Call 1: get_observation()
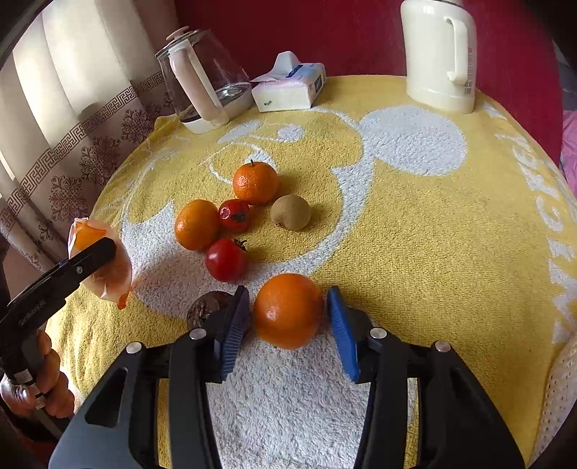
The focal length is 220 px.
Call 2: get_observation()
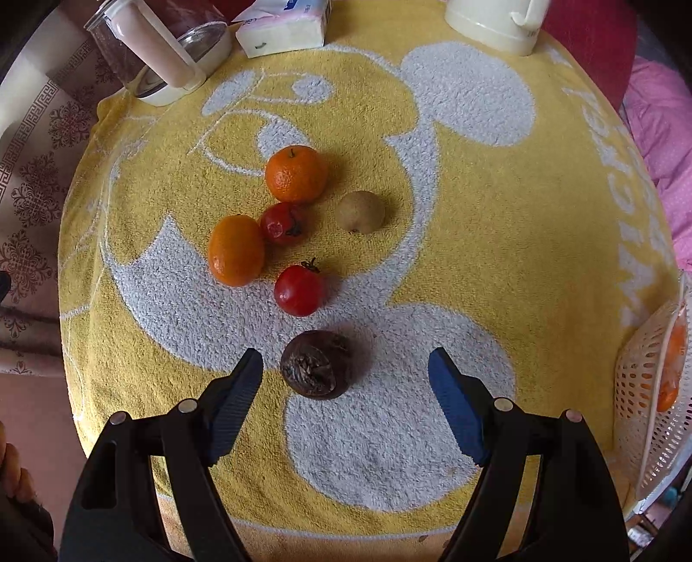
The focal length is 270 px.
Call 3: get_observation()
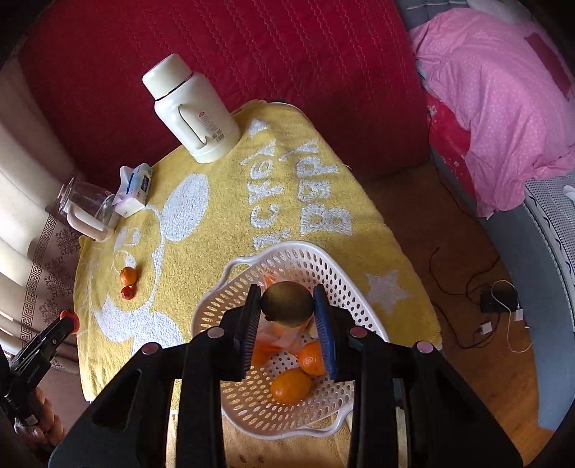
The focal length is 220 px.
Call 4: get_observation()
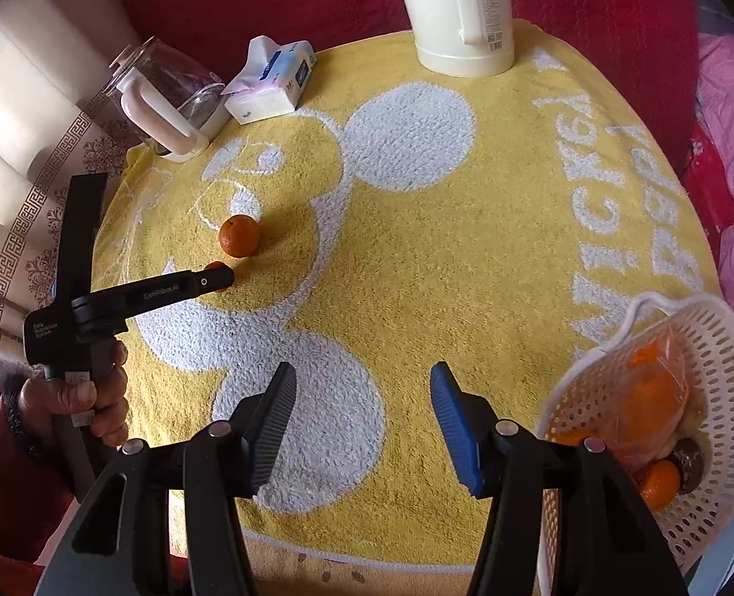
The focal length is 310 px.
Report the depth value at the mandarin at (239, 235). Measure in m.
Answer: Approximately 0.251 m.
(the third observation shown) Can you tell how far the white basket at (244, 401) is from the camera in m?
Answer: Approximately 0.178 m.
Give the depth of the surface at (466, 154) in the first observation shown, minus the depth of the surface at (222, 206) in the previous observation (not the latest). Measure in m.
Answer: -0.200 m.
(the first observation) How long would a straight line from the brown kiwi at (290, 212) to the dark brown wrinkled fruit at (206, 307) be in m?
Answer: Approximately 0.085 m.
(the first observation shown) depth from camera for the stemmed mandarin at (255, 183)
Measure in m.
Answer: Approximately 0.175 m.
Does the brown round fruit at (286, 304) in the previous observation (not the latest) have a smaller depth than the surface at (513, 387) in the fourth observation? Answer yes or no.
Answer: Yes.
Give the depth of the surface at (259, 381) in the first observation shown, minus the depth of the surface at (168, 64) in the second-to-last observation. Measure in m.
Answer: -0.148 m.
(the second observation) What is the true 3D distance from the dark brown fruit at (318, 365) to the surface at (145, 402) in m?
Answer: Approximately 0.175 m.
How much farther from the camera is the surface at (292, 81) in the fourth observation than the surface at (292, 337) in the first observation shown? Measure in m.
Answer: 0.208 m.
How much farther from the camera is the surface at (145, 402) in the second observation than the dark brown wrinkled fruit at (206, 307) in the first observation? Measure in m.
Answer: 0.044 m.
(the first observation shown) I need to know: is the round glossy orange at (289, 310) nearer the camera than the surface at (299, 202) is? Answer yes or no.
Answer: Yes.
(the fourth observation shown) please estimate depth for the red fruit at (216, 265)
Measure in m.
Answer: Approximately 0.248 m.
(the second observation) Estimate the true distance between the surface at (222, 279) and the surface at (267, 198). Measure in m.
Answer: Approximately 0.068 m.
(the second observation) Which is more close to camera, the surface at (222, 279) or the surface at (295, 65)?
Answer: The surface at (222, 279).
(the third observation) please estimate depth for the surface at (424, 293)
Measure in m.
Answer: Approximately 0.219 m.
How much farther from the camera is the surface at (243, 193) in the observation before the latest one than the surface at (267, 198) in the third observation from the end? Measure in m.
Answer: 0.183 m.
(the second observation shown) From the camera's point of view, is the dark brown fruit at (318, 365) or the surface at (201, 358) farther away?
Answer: The surface at (201, 358).
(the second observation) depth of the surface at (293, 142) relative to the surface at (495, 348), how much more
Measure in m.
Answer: Approximately 0.036 m.
